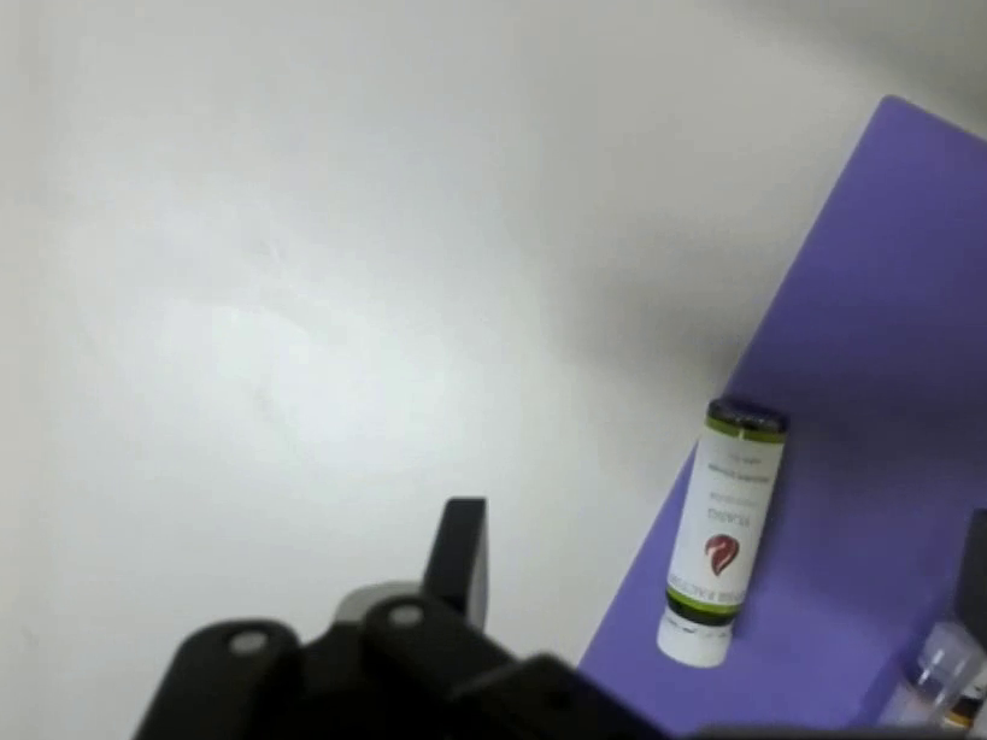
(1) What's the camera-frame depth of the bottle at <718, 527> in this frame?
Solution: Its depth is about 25 cm.
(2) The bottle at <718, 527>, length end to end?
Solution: I'd put the bottle at <718, 527> at 8 cm.
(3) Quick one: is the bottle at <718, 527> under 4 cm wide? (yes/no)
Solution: Yes
